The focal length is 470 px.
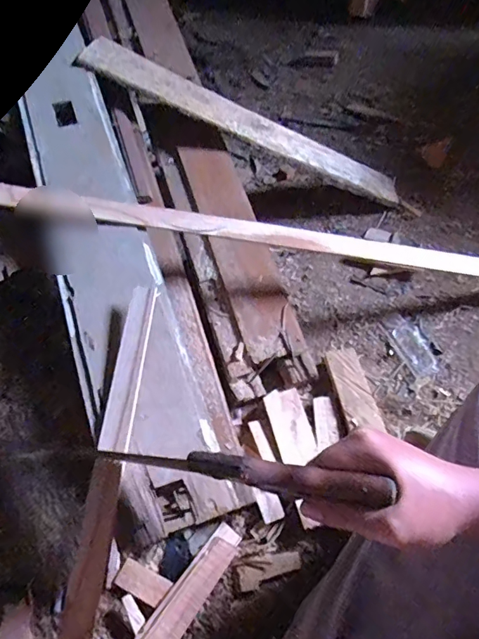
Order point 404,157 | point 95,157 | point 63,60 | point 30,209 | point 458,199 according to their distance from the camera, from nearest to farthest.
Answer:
point 30,209, point 95,157, point 63,60, point 458,199, point 404,157

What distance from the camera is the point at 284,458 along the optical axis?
2.160ft

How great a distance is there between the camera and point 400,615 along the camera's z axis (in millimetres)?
434

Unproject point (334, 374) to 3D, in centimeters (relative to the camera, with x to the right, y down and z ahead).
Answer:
(14.8, 8.6, 73.2)

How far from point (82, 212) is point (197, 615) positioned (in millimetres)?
545

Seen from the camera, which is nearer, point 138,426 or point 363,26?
point 138,426

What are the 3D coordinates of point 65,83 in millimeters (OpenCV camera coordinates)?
(-293, -397, 791)

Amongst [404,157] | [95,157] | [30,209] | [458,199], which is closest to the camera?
[30,209]

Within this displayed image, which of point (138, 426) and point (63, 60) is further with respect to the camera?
point (63, 60)

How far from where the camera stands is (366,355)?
776mm

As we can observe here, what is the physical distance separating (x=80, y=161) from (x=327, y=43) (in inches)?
29.35

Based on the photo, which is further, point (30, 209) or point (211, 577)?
point (30, 209)

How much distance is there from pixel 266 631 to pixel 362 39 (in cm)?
117.7

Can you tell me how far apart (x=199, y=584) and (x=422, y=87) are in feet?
3.62

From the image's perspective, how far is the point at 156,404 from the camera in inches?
22.36

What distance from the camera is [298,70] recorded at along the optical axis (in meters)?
1.18

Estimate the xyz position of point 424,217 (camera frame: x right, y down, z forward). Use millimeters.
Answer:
(369, -204, 938)

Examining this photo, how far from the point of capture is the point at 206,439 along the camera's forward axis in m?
0.55

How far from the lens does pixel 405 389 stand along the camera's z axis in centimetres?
72.9

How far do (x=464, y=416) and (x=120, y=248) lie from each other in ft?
1.55

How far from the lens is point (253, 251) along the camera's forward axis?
79.7 cm

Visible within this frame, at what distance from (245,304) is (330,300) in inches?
7.04

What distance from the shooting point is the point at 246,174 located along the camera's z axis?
3.489 ft
